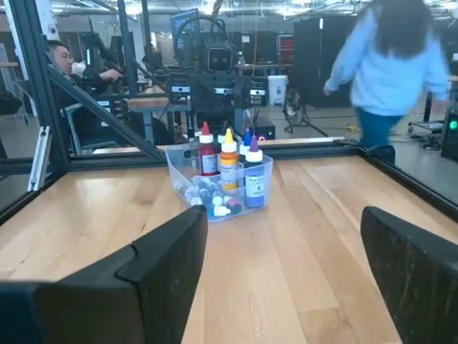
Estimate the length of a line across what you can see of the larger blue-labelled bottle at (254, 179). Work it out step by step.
Actual size: about 11.9 cm
Opposite edges: (253, 136), (256, 207)
Size in the image = sqrt((256 - 253)^2 + (207 - 136)^2) = 71 px
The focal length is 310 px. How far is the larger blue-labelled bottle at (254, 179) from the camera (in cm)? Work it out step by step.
Depth = focal length * actual size / size in the image = 310 * 11.9 / 71 = 52.0 cm
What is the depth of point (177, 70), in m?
0.548
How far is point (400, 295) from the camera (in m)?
0.082
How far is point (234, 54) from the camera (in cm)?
55.5
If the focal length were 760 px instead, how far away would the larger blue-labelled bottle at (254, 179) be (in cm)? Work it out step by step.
Depth = focal length * actual size / size in the image = 760 * 11.9 / 71 = 127.4 cm
